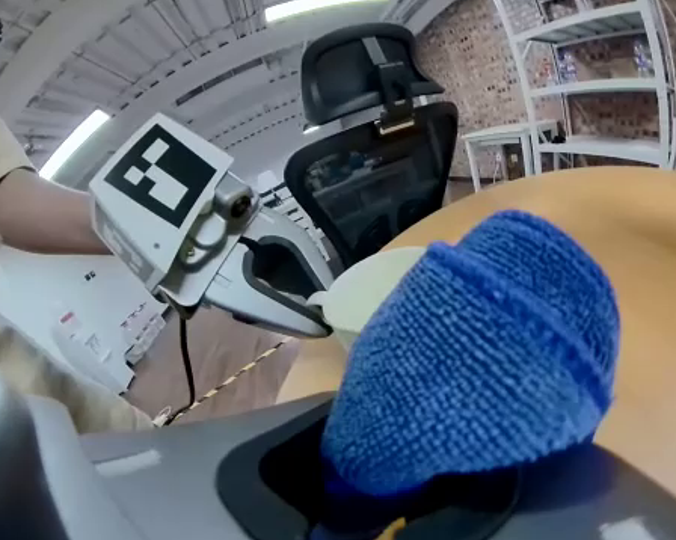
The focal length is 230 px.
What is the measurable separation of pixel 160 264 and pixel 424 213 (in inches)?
31.42

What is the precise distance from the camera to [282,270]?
0.686 ft

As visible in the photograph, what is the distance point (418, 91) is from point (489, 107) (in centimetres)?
264.8

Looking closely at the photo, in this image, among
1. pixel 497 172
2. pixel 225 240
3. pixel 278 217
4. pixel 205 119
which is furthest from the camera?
pixel 205 119

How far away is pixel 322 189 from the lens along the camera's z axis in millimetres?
529

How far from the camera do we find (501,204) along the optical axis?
1.166 ft

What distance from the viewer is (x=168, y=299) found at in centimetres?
13.7

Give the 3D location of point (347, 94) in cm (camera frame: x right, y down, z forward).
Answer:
(1.0, -35.6, 40.1)

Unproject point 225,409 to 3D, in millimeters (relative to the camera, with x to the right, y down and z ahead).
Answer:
(-736, 865, 1257)

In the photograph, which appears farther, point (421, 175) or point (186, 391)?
point (186, 391)

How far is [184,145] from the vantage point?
0.411 feet

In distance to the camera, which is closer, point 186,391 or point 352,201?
point 352,201

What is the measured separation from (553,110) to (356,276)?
8.568ft

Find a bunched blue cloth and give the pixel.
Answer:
[479,355]

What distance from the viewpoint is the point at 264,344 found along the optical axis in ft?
5.536

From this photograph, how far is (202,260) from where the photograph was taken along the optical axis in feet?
0.473

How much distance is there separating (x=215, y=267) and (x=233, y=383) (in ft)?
5.382

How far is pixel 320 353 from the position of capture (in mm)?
245
